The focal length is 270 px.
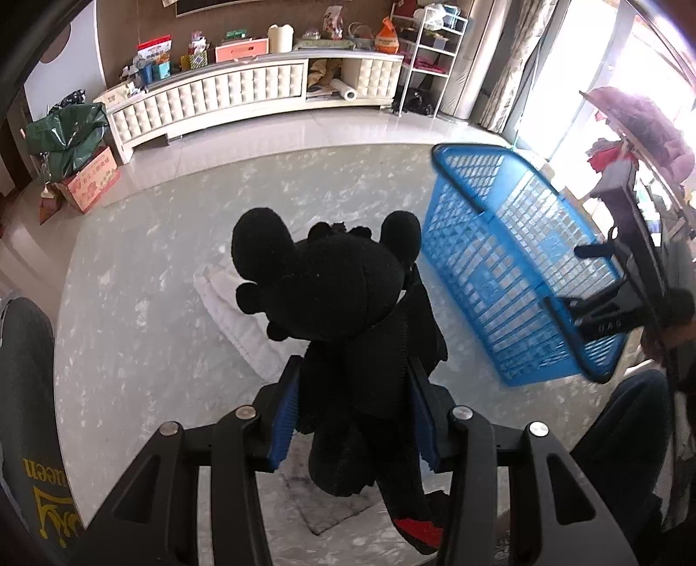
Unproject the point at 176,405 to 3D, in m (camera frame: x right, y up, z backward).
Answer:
(-0.172, -0.111, -0.204)

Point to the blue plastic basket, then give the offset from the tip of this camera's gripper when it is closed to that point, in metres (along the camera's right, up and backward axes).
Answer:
(513, 278), offset (0.137, 0.046, -0.065)

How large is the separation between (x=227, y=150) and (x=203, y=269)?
1.140 m

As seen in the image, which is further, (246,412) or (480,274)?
(480,274)

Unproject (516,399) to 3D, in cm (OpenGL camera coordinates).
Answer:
(19.2, -12.4, -25.0)

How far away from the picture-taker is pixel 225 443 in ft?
0.197

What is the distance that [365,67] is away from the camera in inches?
46.66

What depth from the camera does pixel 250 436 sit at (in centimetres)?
6.8

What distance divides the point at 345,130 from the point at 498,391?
146.2cm

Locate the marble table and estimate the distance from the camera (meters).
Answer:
[143, 312], 0.242 meters

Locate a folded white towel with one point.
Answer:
(234, 312)

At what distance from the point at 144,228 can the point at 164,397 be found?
25.0 centimetres

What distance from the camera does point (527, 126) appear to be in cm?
151.9

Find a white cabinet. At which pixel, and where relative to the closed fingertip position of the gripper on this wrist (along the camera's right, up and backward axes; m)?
[243, 96], offset (-0.586, 1.102, -0.949)

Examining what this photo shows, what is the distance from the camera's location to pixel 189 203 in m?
0.329

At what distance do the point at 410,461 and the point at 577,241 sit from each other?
0.318 meters

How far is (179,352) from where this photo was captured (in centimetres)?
23.0

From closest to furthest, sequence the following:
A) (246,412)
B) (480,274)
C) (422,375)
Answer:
(246,412) → (422,375) → (480,274)

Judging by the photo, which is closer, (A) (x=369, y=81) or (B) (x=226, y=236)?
(B) (x=226, y=236)

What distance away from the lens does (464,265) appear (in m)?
0.257

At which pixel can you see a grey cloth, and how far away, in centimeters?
[327, 500], 18.3 centimeters

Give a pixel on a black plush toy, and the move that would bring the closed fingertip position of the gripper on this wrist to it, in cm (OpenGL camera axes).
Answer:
(329, 296), offset (-0.8, 3.3, 2.9)

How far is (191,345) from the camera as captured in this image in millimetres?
236
